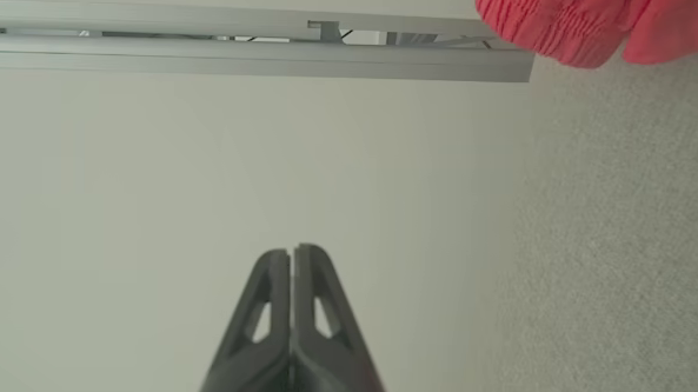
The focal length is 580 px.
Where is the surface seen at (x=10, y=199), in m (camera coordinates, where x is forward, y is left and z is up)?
(0.698, 0.432, -0.004)

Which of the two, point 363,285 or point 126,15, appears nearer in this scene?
point 126,15

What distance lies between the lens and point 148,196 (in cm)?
71.2

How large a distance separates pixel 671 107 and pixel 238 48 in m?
0.518

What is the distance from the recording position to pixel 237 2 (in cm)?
63.0

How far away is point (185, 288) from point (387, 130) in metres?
0.346

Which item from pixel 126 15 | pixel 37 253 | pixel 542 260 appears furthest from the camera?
pixel 37 253

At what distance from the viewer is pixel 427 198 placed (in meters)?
0.741

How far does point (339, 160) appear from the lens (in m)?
0.712

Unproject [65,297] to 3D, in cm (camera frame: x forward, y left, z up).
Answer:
(76.3, 39.3, -14.1)

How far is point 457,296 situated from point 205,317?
1.143ft

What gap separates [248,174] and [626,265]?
0.537 meters

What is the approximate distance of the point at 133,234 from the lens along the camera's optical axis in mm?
733

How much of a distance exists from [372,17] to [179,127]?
257mm

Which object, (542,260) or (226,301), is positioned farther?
(226,301)

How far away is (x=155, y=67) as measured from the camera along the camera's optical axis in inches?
25.63

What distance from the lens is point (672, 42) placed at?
189 millimetres

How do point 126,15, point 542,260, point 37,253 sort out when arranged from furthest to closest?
point 37,253 > point 126,15 > point 542,260

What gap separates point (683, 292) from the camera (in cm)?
19.8

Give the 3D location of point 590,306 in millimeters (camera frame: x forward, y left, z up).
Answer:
(254, -101, -47)

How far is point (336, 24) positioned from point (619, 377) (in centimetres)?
50.8

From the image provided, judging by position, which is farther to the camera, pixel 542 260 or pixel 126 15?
pixel 126 15

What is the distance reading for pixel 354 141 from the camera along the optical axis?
703 mm
